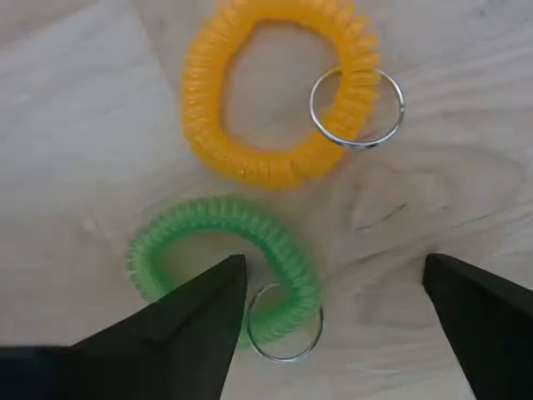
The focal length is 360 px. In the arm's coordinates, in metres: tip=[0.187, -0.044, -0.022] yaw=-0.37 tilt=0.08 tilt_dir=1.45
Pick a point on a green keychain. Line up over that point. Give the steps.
Green keychain: pixel (290, 262)
Where the gripper would land: (335, 266)
Offset right in the picture ≈ -0.014 m
Offset up in the picture ≈ 0.008 m
Picture right, in the arm's axes = (cos(yaw), sin(yaw)) = (cos(-0.37), sin(-0.37)) = (0.932, -0.362)
Picture up, in the arm's axes = (-sin(yaw), cos(yaw)) = (0.362, 0.932)
Move = offset right · picture right + offset up · picture up = -0.014 · (0.932, -0.362) + 0.008 · (0.362, 0.932) = (-0.010, 0.013) m
New position = tip + move = (0.187, -0.044) + (-0.010, 0.013) = (0.177, -0.031) m
Length of the move = √((-0.010)² + 0.013²) = 0.016 m
Lined up before moving (within 0.02 m)? 0.016 < 0.02, so yes
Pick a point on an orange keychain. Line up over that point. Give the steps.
Orange keychain: pixel (277, 95)
Where the gripper would land: (335, 266)
Offset right in the picture ≈ -0.017 m
Offset up in the picture ≈ 0.050 m
Picture right, in the arm's axes = (cos(yaw), sin(yaw)) = (cos(-0.37), sin(-0.37)) = (0.932, -0.362)
Picture up, in the arm's axes = (-sin(yaw), cos(yaw)) = (0.362, 0.932)
Move = offset right · picture right + offset up · picture up = -0.017 · (0.932, -0.362) + 0.050 · (0.362, 0.932) = (0.002, 0.053) m
New position = tip + move = (0.187, -0.044) + (0.002, 0.053) = (0.189, 0.009) m
Length of the move = √(0.002² + 0.053²) = 0.053 m
Lined up before moving (within 0.02 m)? 0.053 ≥ 0.02, so no
